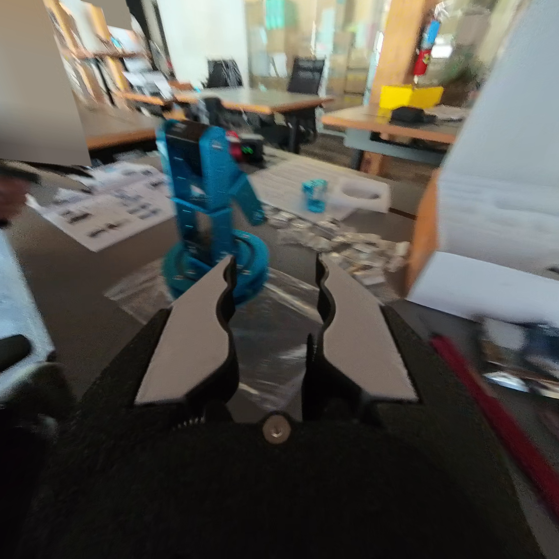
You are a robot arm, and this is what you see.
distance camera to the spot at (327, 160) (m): 3.085
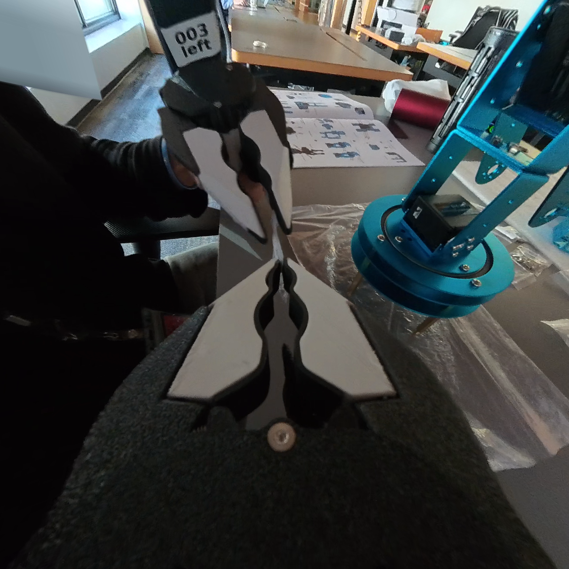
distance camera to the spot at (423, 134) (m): 0.564
